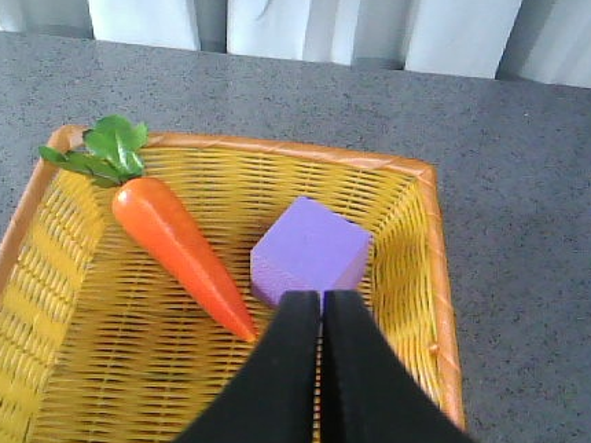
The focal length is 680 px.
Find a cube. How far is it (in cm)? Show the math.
Position in the image: (314, 249)
Endpoints: (264, 235), (352, 288)
Span in the image = sqrt((352 - 264)^2 + (288 - 235)^2) = 103 px
True span: about 7.3 cm
Distance from the camera = focal length * true span / span in the image = 680 * 7.3 / 103 = 48.2 cm
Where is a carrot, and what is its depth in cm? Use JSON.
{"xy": [154, 218], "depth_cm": 46.4}
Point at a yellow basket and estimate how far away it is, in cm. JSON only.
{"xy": [87, 359], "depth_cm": 45.0}
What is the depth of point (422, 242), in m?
0.48
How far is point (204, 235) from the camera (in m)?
0.52
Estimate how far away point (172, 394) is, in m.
0.44
